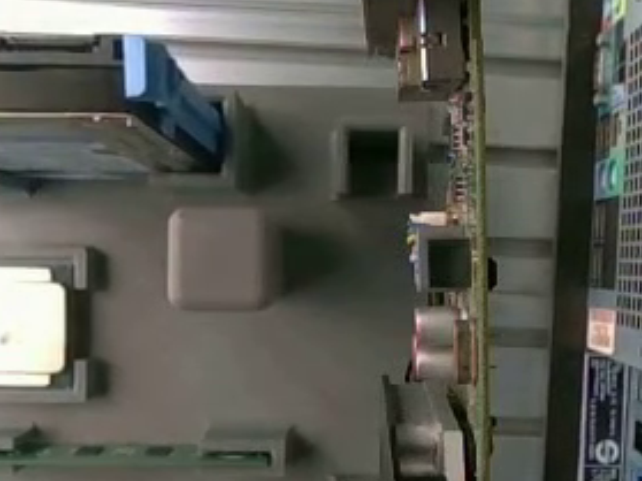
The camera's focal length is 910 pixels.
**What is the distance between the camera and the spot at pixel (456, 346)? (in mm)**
152

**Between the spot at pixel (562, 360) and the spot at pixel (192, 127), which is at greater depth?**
spot at pixel (562, 360)

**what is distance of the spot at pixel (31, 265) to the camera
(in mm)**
390

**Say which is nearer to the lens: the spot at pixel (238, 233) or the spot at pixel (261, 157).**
spot at pixel (238, 233)

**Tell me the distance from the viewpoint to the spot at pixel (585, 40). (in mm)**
377

